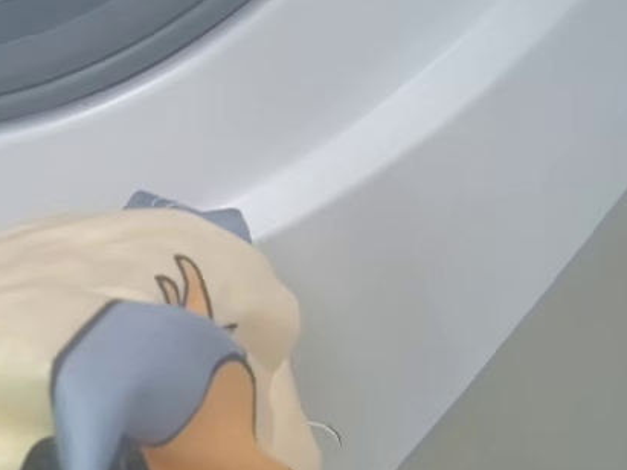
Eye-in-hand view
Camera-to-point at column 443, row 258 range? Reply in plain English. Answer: About 34.1 cm from the camera.
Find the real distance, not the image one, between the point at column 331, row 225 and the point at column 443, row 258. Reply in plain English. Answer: I get 6.2 cm.
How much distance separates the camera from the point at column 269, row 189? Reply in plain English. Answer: It's about 29.1 cm away.
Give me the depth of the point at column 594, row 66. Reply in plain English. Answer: It's roughly 28.6 cm from the lens.
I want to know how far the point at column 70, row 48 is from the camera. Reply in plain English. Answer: Close to 23.0 cm.
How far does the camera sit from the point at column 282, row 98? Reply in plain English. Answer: About 27.0 cm from the camera.
